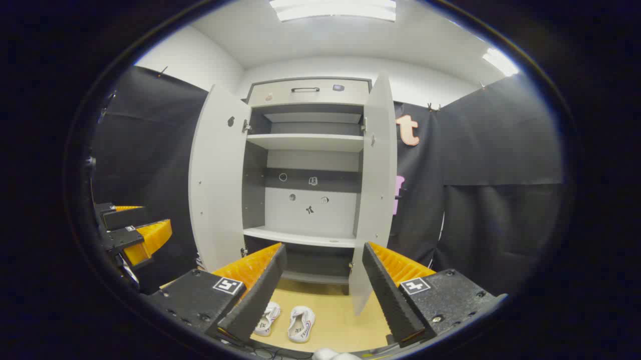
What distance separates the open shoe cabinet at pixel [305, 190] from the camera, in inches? around 33.1 inches
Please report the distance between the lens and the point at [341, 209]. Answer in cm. around 82.3 centimeters
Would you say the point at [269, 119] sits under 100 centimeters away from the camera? yes
